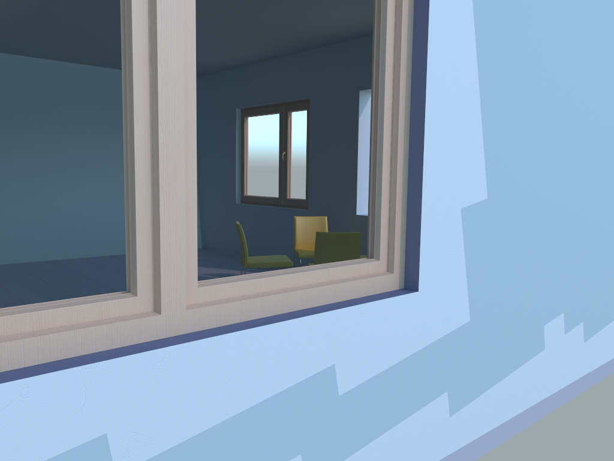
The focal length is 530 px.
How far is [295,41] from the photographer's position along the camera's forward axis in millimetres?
5538

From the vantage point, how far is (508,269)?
2365 mm

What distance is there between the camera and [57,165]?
6.67 m

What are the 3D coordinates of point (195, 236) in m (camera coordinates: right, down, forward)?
(-0.30, 0.02, 1.41)

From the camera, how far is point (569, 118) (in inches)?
104

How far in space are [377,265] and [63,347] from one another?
109 centimetres

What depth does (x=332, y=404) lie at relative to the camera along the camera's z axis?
1.69 meters

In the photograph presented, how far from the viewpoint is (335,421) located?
1703 millimetres

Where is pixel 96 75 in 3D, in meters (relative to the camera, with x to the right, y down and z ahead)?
(-2.79, -2.04, 7.04)

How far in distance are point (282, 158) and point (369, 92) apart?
1.44 meters

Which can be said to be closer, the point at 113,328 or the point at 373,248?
the point at 113,328

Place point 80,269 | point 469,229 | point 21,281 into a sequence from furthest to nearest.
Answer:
point 80,269, point 21,281, point 469,229

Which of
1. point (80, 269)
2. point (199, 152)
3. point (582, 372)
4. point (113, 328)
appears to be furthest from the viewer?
point (199, 152)

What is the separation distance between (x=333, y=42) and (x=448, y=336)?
4.22 metres

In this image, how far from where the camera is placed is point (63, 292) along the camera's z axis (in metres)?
4.94

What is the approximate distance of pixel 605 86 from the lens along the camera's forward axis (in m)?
2.90

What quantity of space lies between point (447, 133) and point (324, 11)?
2969 mm

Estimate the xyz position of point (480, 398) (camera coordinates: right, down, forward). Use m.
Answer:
(0.75, 0.73, 2.30)

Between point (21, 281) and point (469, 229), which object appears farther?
point (21, 281)

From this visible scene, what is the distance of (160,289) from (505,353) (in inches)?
67.6

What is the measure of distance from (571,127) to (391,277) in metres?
1.42

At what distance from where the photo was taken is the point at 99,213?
22.9ft

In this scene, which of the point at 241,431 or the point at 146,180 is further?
the point at 241,431
